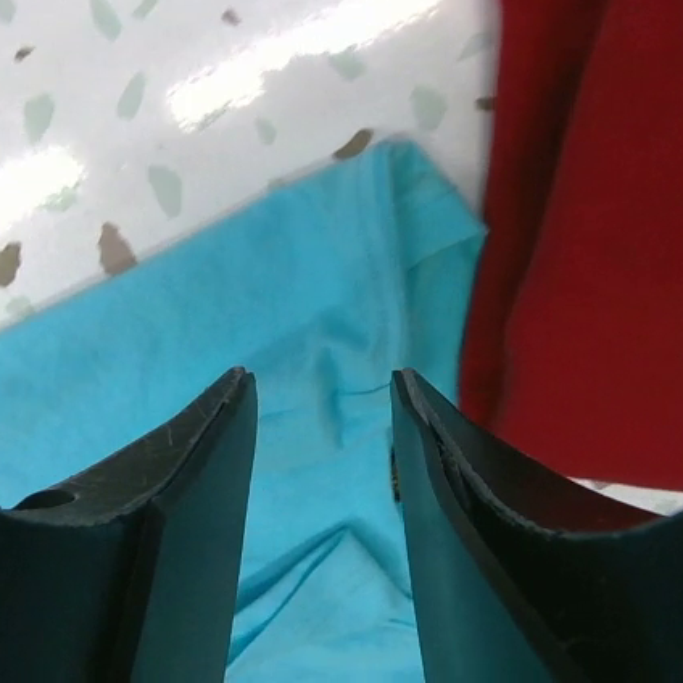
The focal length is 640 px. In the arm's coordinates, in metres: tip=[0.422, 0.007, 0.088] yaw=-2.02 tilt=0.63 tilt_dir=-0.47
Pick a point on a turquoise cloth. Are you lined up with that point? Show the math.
Turquoise cloth: at (331, 287)
Where the gripper would land if lowered straight down: (320, 306)
Offset right in the image ≈ 0.004 m
Offset up in the image ≈ 0.006 m
Image right, in the arm's axes = (cos(yaw), sin(yaw)) = (cos(-2.02), sin(-2.02)) = (-0.434, -0.901)
Image up, in the arm's axes = (-sin(yaw), cos(yaw)) = (0.901, -0.434)
Move = offset right · image right + offset up · image up = 0.004 · (-0.434, -0.901) + 0.006 · (0.901, -0.434) = (0.004, -0.006) m
New position = tip + move = (0.422, 0.007) + (0.004, -0.006) = (0.426, 0.001) m
Distance to move = √(0.004² + (-0.006)²) = 0.007 m
Lined up (within 0.02 m)? 0.007 < 0.02, so yes
